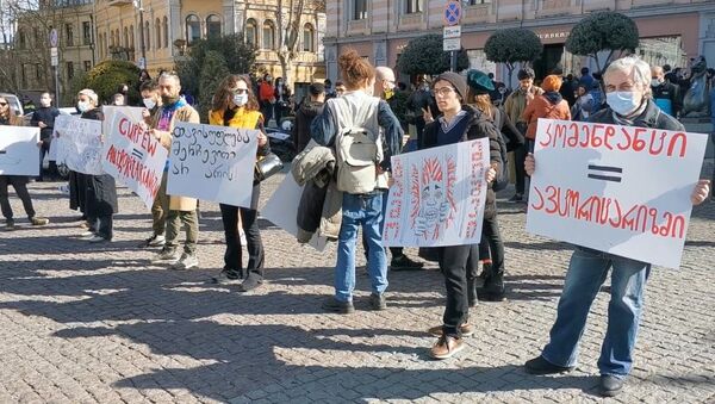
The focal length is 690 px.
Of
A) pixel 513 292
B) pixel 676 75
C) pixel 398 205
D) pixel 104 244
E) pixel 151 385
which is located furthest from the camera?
pixel 676 75

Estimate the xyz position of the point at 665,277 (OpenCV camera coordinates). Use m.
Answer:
(2.91, 0.71, 6.55)

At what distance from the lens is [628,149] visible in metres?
3.86

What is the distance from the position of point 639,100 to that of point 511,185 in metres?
9.09

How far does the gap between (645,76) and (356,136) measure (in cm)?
216

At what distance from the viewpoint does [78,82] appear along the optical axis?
27109 mm

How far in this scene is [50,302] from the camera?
6121 mm

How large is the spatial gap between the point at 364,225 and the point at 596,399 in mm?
2286

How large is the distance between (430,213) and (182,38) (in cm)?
4832

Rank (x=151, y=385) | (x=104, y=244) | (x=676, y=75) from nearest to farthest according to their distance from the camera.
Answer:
(x=151, y=385) → (x=104, y=244) → (x=676, y=75)

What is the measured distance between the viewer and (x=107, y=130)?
26.0 ft

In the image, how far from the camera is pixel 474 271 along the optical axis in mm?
5242

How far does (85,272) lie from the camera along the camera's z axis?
7.14 meters

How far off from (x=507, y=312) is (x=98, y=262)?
177 inches

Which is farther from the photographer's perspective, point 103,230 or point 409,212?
point 103,230

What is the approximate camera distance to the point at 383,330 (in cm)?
516

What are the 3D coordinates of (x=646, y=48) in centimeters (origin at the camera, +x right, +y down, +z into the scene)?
(1041, -554, 2503)

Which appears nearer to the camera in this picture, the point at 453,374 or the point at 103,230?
the point at 453,374

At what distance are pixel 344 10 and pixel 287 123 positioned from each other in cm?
2143

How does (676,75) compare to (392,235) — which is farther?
(676,75)

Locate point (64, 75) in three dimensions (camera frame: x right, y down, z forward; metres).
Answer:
(-26.69, -11.53, 63.38)

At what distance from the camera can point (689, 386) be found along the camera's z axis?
413 centimetres

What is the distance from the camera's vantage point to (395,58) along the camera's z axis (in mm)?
35875
